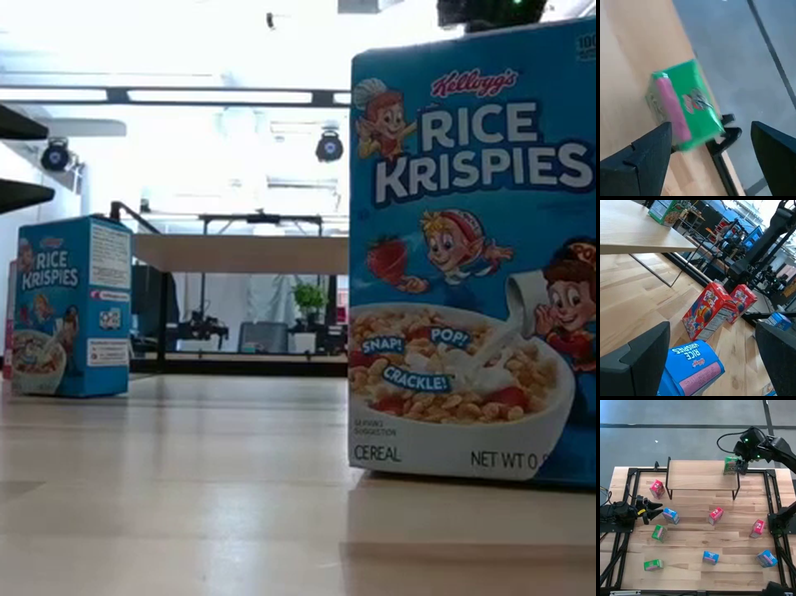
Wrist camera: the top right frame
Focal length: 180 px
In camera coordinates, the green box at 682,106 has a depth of 14.4 centimeters.
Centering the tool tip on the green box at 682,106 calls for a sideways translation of 2.3 centimeters left.
